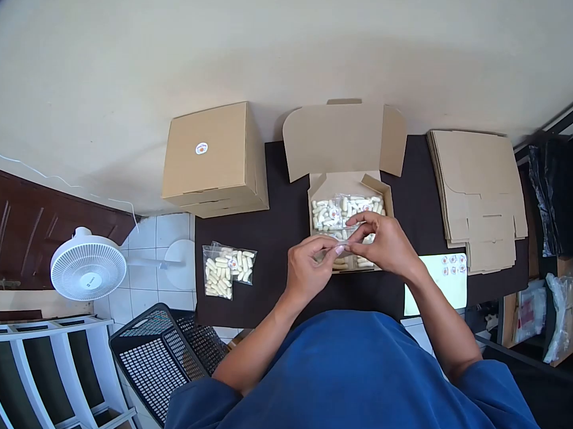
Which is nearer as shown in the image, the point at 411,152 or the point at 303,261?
the point at 303,261

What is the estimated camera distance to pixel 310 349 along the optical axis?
327 mm

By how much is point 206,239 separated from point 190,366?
672 millimetres

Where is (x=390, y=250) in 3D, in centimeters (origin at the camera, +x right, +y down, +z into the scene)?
(15.9, 5.5, 34.8)

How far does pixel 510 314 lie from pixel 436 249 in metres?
0.698

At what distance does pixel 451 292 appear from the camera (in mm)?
545

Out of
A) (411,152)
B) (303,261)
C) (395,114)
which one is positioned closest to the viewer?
(303,261)

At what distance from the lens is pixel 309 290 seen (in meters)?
0.387

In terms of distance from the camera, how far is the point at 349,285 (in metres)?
0.582

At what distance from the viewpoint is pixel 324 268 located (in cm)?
39.3

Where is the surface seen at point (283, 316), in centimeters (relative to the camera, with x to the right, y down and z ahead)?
(-0.7, 16.8, 37.9)

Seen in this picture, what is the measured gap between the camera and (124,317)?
1368mm

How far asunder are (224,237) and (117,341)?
0.642 metres

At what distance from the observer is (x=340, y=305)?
0.590 meters

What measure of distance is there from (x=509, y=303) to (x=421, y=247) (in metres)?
0.703

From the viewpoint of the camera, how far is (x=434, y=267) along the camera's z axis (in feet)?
1.873

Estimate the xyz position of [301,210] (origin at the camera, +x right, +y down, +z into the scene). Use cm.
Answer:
(4.0, -1.0, 67.1)

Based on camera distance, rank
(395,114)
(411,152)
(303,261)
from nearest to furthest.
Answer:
1. (303,261)
2. (395,114)
3. (411,152)

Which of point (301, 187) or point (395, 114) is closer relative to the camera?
point (395, 114)

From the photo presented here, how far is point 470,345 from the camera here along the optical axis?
0.267 metres

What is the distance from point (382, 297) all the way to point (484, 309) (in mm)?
959

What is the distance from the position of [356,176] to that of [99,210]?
80.22 inches
